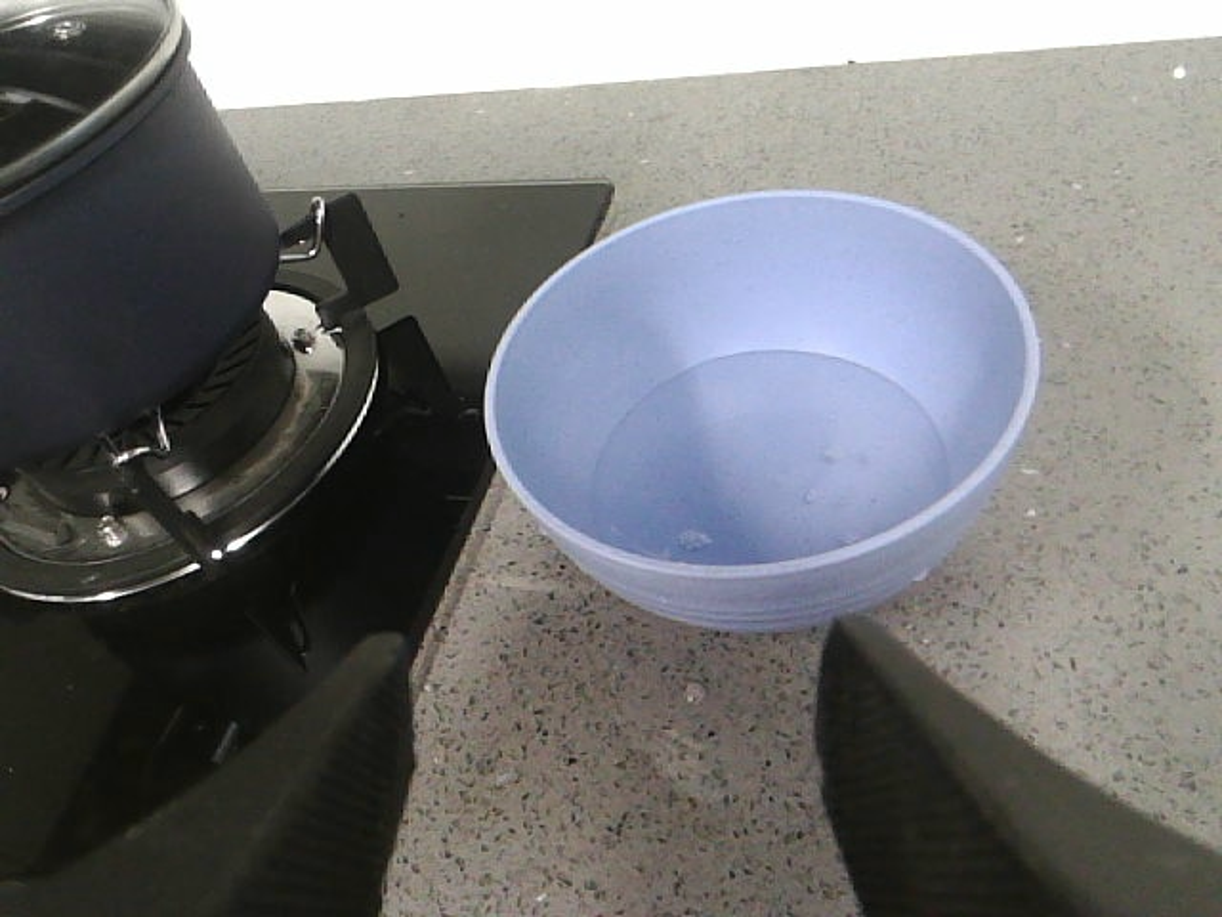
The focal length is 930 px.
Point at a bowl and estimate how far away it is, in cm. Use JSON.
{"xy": [757, 409], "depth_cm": 32.3}
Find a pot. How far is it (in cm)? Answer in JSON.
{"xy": [138, 224], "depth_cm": 27.6}
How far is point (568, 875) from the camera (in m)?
0.245
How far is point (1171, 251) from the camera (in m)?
0.352
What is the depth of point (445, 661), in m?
0.297
